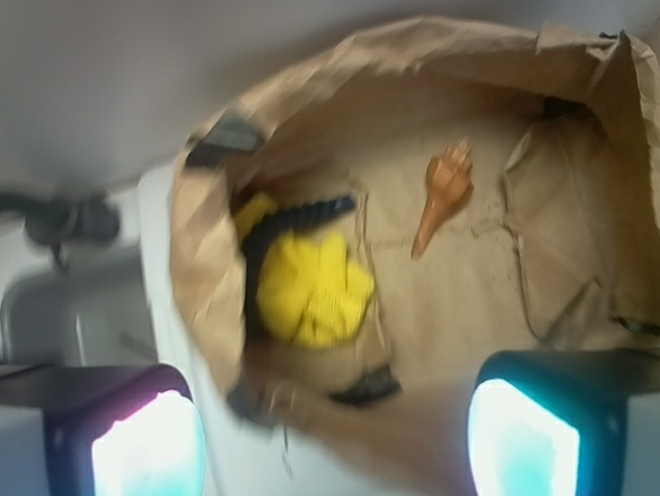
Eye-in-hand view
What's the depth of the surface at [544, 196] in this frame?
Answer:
about 24.7 centimeters
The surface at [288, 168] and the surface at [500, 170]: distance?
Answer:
about 14.7 centimeters
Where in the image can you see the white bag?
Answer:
This photo doesn't show any white bag.
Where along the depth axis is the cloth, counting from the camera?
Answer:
about 24.2 centimeters
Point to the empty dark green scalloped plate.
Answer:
I don't see the empty dark green scalloped plate anywhere in the frame.
